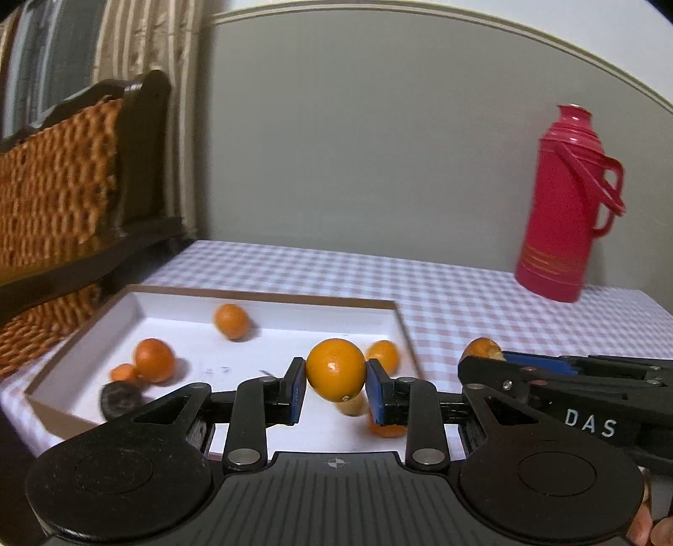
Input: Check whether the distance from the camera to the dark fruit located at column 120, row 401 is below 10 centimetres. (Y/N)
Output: N
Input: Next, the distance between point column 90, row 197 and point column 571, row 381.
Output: 72.2 centimetres
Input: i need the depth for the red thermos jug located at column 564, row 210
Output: 42.6 centimetres
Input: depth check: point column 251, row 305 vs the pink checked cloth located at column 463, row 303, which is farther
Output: The pink checked cloth located at column 463, row 303
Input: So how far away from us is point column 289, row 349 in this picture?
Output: 32.4 centimetres
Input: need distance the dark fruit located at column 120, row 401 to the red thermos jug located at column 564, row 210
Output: 64.9 centimetres
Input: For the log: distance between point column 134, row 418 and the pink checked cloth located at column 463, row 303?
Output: 45.9 centimetres
